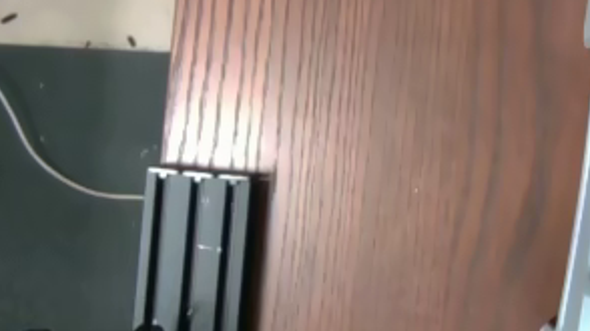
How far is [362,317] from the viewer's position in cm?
36.8

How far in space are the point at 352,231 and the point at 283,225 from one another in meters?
0.04

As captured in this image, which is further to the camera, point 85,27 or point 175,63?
point 85,27

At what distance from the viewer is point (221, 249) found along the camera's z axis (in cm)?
36.2

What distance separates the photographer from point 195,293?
0.36 metres

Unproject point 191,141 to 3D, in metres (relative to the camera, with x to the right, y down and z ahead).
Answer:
(-0.059, -0.014, 0.384)

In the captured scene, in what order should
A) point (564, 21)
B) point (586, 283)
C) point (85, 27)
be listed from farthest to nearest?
point (85, 27) > point (564, 21) > point (586, 283)

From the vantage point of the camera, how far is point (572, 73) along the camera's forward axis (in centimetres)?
34.1

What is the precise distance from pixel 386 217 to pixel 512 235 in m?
0.07

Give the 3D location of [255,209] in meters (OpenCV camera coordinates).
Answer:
(-0.021, 0.025, 0.374)

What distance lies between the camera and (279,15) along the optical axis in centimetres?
37.2

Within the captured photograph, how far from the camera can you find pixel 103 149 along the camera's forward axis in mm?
1317

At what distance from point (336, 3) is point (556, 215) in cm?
17.0

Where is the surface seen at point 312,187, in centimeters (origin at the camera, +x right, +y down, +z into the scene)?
(1.1, 1.2, 37.1)

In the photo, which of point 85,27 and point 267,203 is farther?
point 85,27

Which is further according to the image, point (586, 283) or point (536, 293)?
point (536, 293)

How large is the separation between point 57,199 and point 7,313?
0.25 meters

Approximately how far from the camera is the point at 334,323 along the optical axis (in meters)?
0.37

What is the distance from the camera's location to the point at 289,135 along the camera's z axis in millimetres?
373

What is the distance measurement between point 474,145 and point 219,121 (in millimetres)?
145

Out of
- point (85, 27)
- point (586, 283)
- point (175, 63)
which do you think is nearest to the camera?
point (586, 283)

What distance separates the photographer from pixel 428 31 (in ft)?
1.17

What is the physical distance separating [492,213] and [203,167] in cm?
16.5
